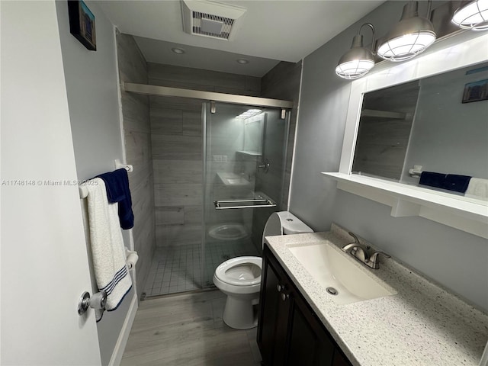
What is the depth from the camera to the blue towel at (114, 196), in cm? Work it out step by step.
Opposite edges: (104, 173), (132, 228)
Real size across the view ~ 38.9 cm
Size in the image = sqrt((132 - 104)**2 + (228 - 173)**2) = 62 px
Focal length ~ 190 px
Distance from the camera = focal length * real size / size in the image = 190 * 38.9 / 62 = 119.2 cm
